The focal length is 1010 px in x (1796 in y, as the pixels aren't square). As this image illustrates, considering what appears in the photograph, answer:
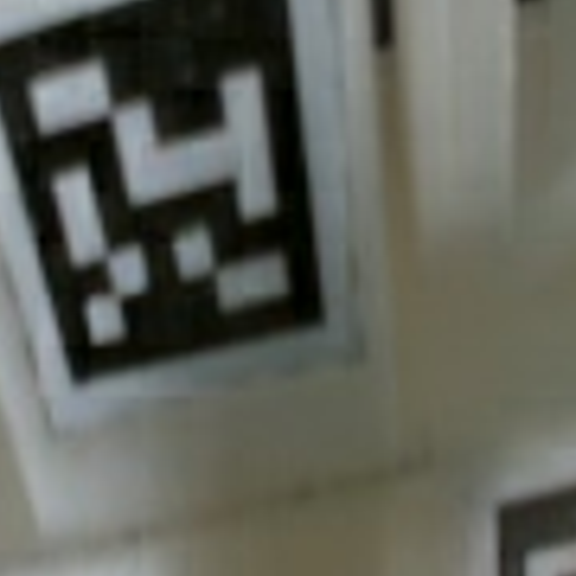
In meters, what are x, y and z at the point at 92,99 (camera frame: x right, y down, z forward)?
(-0.013, -0.007, 0.066)

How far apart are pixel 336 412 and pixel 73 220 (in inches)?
0.90

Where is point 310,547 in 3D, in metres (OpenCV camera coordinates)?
(0.002, 0.012, 0.086)

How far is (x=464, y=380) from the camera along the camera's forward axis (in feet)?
0.277

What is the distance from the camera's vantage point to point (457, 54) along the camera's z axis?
0.251 ft

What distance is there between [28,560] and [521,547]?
0.042 metres

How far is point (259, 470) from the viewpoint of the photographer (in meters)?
0.083

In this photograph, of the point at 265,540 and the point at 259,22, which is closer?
the point at 259,22

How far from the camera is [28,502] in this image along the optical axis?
3.48 inches

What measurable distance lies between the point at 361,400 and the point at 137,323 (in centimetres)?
1.8

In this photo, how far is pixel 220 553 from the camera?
8.6 cm

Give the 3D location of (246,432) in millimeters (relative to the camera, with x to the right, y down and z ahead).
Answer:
(-3, 6, 81)

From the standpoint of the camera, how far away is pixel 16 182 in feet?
0.226

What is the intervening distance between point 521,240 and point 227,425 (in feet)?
0.086

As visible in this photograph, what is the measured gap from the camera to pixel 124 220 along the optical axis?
0.071 metres

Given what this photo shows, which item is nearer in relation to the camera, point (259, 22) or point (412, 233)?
point (259, 22)

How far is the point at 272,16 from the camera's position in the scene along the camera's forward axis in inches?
2.55

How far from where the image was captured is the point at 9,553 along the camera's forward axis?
8.7 cm

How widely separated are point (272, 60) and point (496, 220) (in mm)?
26

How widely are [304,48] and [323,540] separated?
0.094 feet
